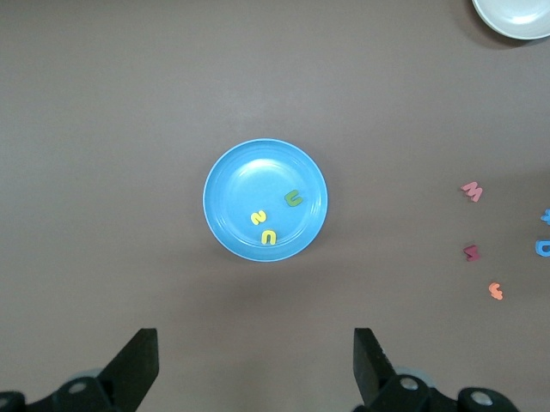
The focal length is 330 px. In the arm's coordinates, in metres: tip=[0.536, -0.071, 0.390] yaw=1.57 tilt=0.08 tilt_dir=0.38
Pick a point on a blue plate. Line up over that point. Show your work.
Blue plate: pixel (266, 196)
Going straight down, the gripper lands at: (264, 208)
Gap right in the image ≈ 0.005 m
Gap up in the image ≈ 0.019 m
Image right, in the arm's axes = (cos(yaw), sin(yaw)) = (cos(1.57), sin(1.57)) = (0.001, 1.000)
Image up, in the arm's axes = (-sin(yaw), cos(yaw)) = (-1.000, 0.001)
Move = gap right × image right + gap up × image up = 0.005 × (0.001, 1.000) + 0.019 × (-1.000, 0.001) = (-0.019, 0.005) m
Goal = tip + move = (0.536, -0.071) + (-0.019, 0.005) = (0.517, -0.066) m
Length of the move = √((-0.019)² + 0.005²) = 0.01965 m
Lined up already (within 0.02 m)? 0.01965 < 0.02, so yes
